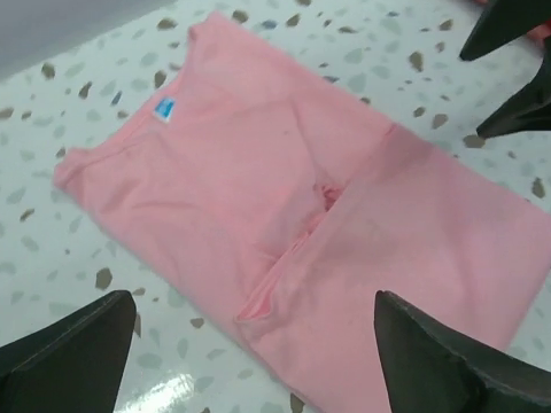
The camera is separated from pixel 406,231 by 38.8 centimetres.
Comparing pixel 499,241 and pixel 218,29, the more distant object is pixel 218,29.
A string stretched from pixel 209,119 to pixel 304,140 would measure 9.3 centimetres.
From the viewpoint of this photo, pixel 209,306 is 36.5 centimetres away.
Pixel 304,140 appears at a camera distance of 42.2 centimetres.
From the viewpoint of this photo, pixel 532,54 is 45.8 centimetres away.
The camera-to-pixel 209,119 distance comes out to 43.1 centimetres.
